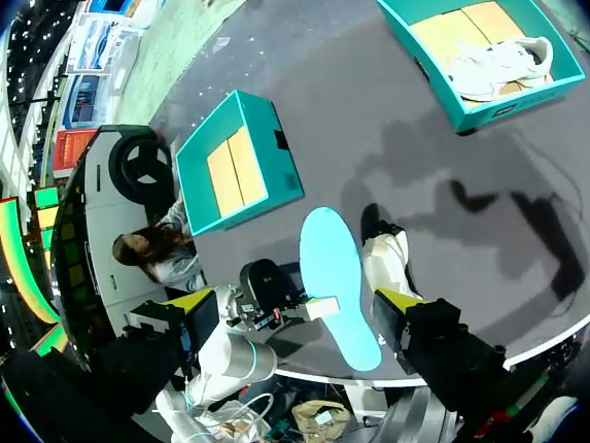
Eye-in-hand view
Operator: Need depth of the insole located at (x=337, y=296) from the camera. (Unit: centimeters) No need to be exact. Return JSON.
Robot: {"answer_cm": 27}
Operator: What's the camera's distance to the shoe located at (x=388, y=266)? (Unit: centimeters) No need to be exact. Return JSON.
Robot: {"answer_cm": 37}
Operator: Please report the distance between the lens and the point at (x=248, y=165). (Unit: centimeters) No need to be exact. Return JSON.
Robot: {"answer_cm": 65}
Operator: Depth to the point at (x=378, y=89), please. (Unit: centimeters) No need to be exact. Return JSON.
Robot: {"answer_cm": 40}
Operator: what is distance of the point at (x=129, y=121) to the camera
(Unit: centimeters) No need to be exact. Return JSON.
Robot: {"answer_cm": 360}
